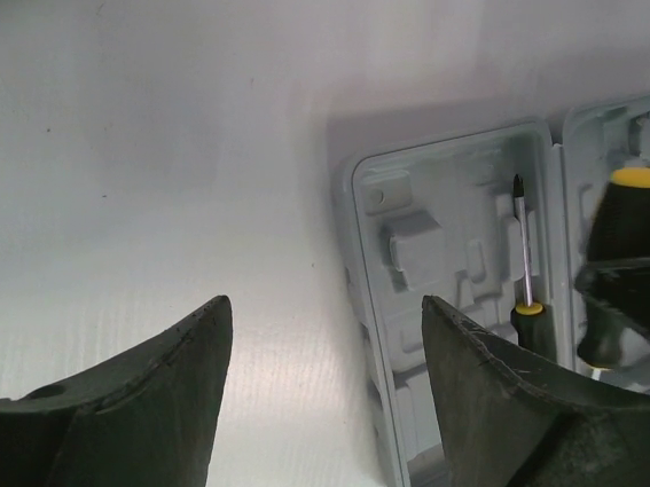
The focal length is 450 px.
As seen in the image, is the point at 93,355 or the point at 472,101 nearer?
the point at 93,355

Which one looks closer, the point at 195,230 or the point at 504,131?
the point at 195,230

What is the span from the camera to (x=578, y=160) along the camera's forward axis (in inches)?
10.25

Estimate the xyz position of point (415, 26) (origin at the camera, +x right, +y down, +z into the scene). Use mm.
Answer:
(43, -104, 214)

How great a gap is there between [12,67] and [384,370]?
191 mm

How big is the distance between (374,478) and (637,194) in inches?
7.50

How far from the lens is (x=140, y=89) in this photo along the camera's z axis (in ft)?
0.567

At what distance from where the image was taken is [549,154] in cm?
22.8

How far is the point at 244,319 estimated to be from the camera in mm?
201

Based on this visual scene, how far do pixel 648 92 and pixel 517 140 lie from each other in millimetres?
97

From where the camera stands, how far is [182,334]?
0.110 metres

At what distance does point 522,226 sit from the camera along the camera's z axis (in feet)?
0.768

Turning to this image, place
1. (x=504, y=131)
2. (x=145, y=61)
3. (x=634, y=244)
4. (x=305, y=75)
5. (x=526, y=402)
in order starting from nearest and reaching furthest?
(x=526, y=402), (x=634, y=244), (x=145, y=61), (x=305, y=75), (x=504, y=131)

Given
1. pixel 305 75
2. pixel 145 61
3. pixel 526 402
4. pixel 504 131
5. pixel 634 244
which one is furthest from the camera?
pixel 504 131

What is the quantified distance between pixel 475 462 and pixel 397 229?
12.6 cm

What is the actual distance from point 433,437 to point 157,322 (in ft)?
0.520

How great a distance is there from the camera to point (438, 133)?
21.4 centimetres

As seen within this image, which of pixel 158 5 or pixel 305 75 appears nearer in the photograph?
pixel 158 5

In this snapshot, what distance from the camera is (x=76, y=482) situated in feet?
0.201

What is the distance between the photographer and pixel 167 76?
0.176 m

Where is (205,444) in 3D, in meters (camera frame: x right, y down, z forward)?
(-0.032, 0.054, 0.118)

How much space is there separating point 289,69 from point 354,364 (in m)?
0.144

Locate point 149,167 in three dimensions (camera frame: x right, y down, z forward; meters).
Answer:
(-0.069, -0.030, 0.178)
